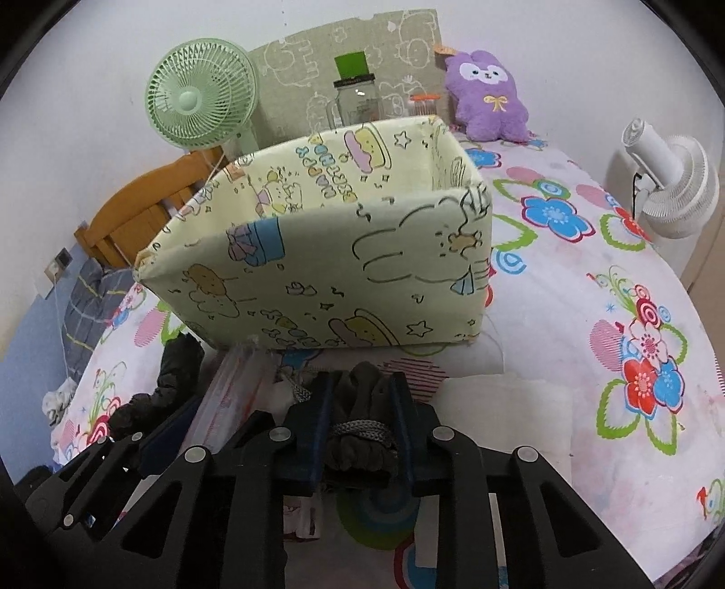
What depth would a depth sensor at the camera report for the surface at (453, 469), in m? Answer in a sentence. It's 0.062 m away.
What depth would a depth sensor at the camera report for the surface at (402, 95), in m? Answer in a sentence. It's 0.457 m away.
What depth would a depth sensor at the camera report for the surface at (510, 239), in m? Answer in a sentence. It's 0.208 m away.
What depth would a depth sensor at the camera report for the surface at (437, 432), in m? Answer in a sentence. It's 0.078 m away.
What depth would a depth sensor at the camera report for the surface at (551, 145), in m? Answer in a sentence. It's 0.348 m away.
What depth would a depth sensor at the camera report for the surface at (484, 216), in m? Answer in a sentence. It's 0.093 m away.
